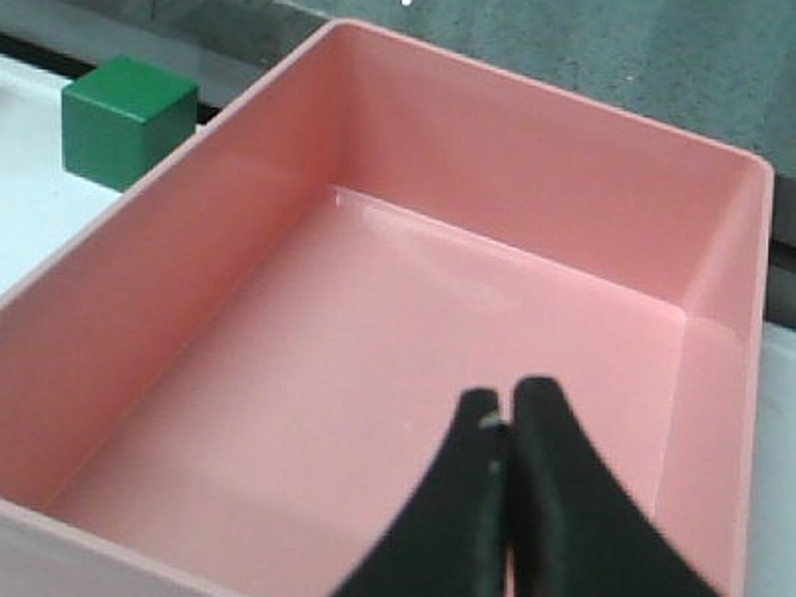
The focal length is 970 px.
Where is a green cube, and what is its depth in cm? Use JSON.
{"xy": [126, 112], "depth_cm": 48.3}
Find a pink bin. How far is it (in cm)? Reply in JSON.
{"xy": [162, 446], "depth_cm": 38.0}
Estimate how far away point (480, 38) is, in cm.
53.8
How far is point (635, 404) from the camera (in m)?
0.457
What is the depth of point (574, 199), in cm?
50.9
